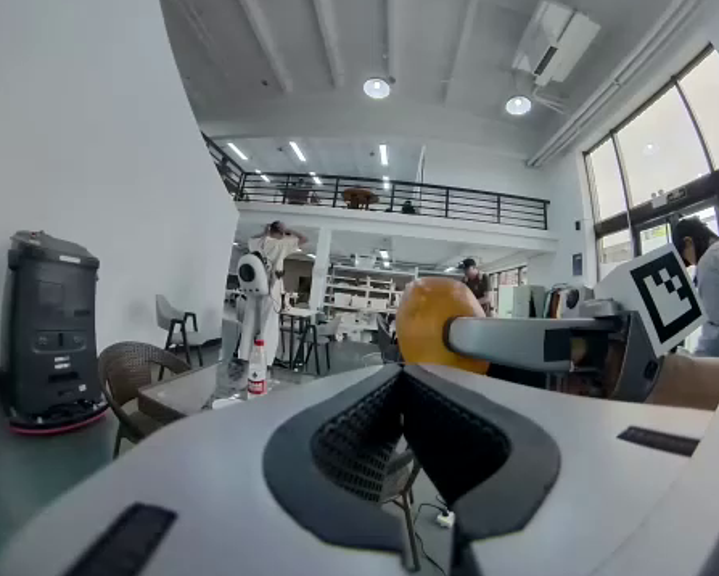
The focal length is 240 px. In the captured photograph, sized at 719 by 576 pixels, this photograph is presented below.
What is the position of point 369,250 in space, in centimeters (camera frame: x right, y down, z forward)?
(26.3, -106.8, 685.0)

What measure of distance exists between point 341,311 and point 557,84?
21.366 ft

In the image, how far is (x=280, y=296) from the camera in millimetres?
2623

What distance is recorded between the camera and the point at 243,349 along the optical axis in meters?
2.569

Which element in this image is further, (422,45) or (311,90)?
(311,90)

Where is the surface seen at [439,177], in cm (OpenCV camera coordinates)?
(193.7, -268.4, 530.7)

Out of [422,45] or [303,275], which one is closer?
[422,45]

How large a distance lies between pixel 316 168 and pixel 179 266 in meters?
6.942

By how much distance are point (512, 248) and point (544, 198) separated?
5.495ft

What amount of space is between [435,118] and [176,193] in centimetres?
554.6

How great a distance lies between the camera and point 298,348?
2952 millimetres

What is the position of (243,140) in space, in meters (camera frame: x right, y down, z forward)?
(-3.897, -4.564, 6.727)

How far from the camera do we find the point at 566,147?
140.30 inches

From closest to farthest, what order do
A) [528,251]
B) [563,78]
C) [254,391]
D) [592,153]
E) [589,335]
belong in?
[589,335] → [254,391] → [563,78] → [592,153] → [528,251]

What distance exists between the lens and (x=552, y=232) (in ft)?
13.933

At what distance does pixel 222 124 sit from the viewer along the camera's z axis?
5.729 m

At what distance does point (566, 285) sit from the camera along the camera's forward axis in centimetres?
388.3

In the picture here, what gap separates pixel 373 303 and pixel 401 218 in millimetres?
1836

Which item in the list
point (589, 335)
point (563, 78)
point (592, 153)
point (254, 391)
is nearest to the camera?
point (589, 335)

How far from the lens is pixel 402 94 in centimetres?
469.0

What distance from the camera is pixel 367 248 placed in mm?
6796

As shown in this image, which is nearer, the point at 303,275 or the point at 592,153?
the point at 592,153

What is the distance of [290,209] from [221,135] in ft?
12.035
